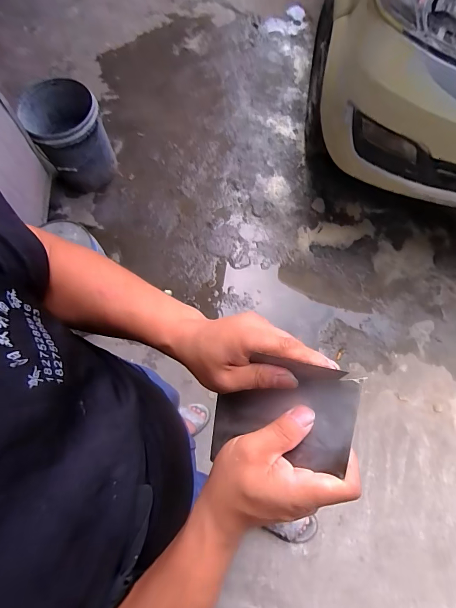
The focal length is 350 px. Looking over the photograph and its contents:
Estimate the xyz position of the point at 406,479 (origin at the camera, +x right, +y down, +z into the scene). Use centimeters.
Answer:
(65.9, 64.6, 129.0)

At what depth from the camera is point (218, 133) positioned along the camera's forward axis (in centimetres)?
188.2

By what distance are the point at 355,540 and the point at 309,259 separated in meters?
1.141

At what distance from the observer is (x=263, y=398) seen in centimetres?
31.9

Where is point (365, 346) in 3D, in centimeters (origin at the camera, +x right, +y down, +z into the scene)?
(60.8, 19.0, 154.8)

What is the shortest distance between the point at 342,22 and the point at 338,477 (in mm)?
1402

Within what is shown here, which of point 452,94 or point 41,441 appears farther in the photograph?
point 452,94

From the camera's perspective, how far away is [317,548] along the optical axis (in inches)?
46.16

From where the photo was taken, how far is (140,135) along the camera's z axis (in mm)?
1874

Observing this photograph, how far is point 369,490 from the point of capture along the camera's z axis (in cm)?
121.1

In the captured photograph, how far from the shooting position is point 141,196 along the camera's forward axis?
5.893 ft

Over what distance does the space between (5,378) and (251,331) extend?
178 millimetres

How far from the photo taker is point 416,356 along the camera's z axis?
1528 millimetres

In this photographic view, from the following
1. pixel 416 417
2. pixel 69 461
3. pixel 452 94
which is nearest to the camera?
pixel 69 461

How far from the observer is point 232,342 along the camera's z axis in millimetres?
290

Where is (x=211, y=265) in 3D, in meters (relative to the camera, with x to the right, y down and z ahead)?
(-0.081, -0.187, 1.693)

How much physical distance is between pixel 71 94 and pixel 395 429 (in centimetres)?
192.8

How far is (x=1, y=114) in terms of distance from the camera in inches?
44.86

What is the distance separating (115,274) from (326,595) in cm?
128.3

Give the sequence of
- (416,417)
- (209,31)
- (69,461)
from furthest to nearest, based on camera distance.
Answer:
(209,31)
(416,417)
(69,461)

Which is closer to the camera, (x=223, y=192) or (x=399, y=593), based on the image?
(x=399, y=593)

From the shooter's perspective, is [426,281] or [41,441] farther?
[426,281]

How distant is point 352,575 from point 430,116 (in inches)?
56.30
